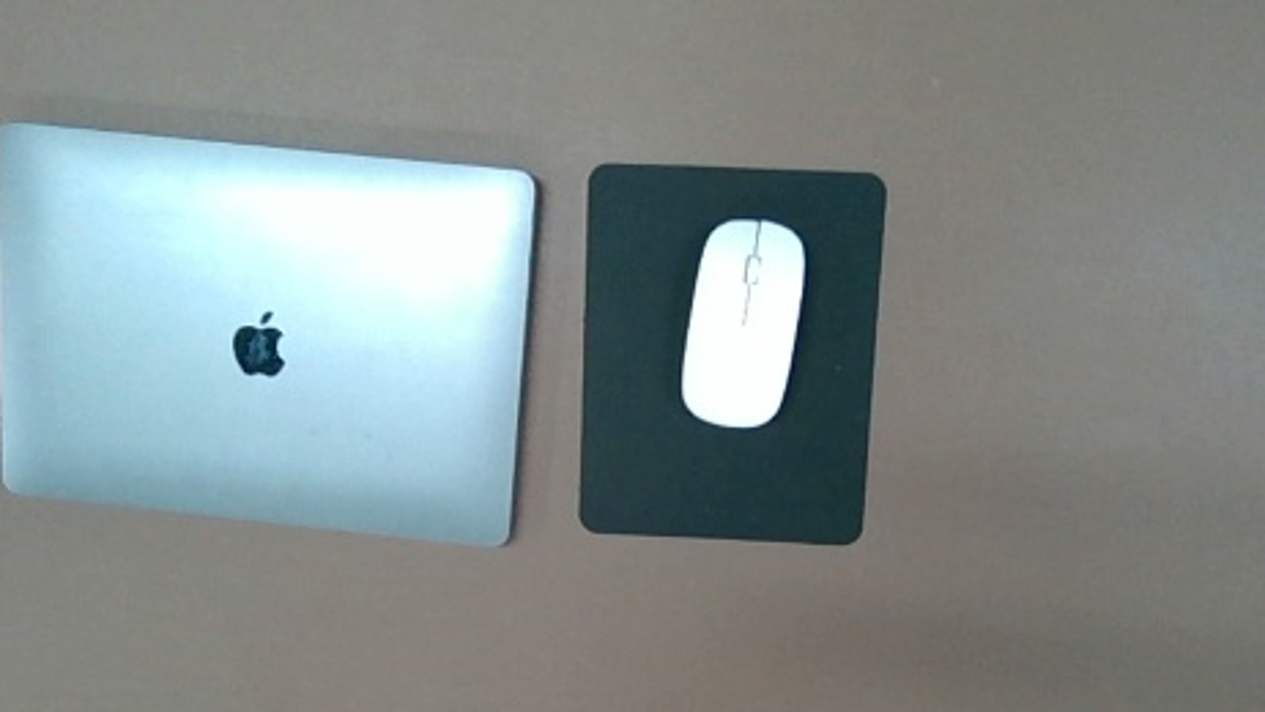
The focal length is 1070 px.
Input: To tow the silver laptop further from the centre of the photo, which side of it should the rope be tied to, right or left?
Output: left
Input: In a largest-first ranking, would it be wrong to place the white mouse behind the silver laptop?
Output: no
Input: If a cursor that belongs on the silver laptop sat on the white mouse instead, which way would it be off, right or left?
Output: right
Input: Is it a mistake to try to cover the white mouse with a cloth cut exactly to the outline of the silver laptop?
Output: no
